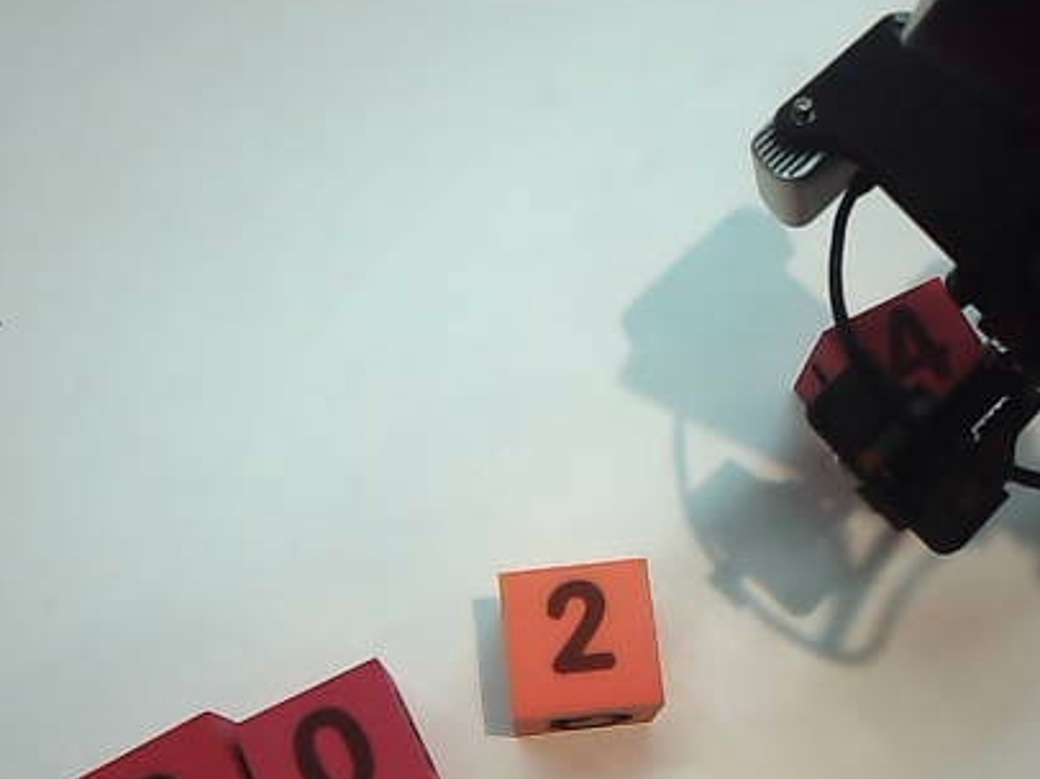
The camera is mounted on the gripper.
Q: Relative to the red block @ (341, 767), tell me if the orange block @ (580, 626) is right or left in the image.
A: Right
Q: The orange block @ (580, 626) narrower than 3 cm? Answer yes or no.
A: No
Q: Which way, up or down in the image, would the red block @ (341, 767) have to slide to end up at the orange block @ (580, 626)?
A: Up
